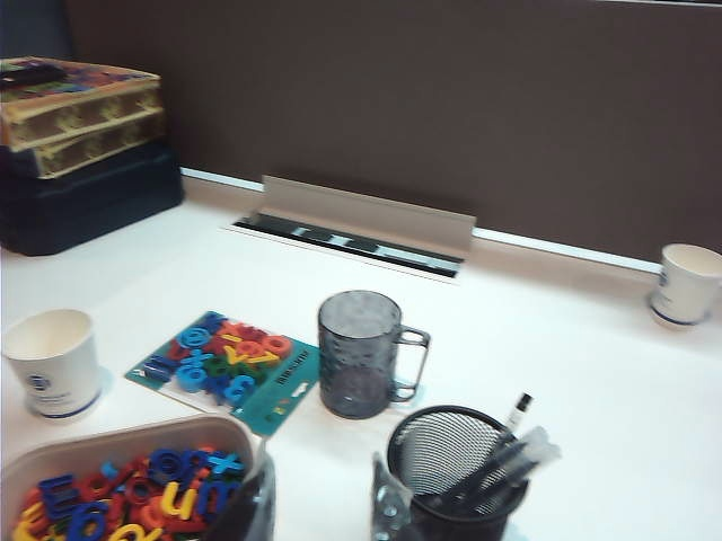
Q1. how far left or right do the fingers have to go to be in line with the pen container at (450,468)
A1. Right by 6.7 centimetres

Q2. Where along the depth axis is the pen container at (450,468), counting from the camera?
A2. 38.2 centimetres

